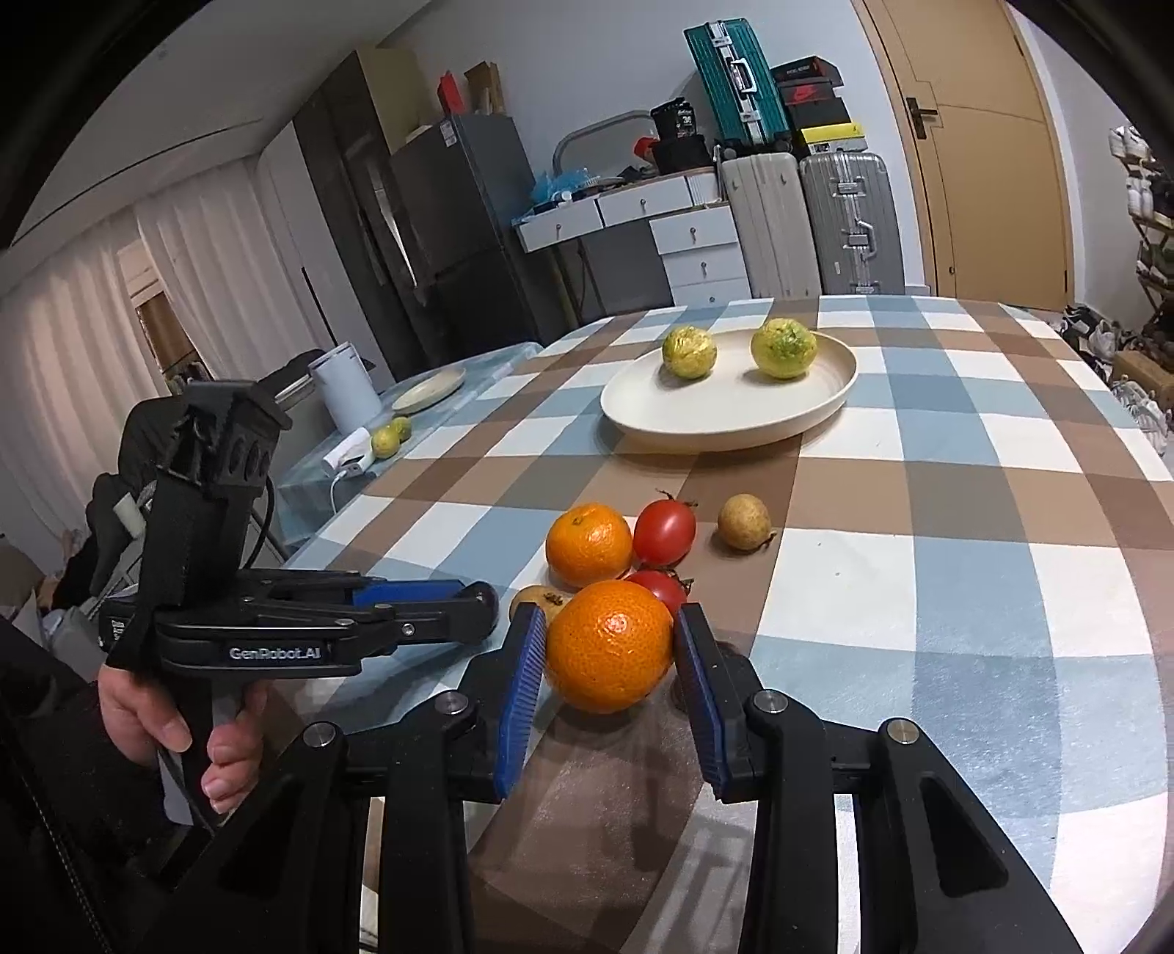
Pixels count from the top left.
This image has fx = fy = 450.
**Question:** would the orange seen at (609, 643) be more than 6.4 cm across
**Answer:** No.

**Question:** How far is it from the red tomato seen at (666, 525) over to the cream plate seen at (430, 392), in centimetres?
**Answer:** 92 cm.

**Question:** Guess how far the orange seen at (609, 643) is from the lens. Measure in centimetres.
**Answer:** 11 cm.

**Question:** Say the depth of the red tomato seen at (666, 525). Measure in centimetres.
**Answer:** 20 cm.

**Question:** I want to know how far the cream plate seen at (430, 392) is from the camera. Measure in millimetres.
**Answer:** 961 mm.

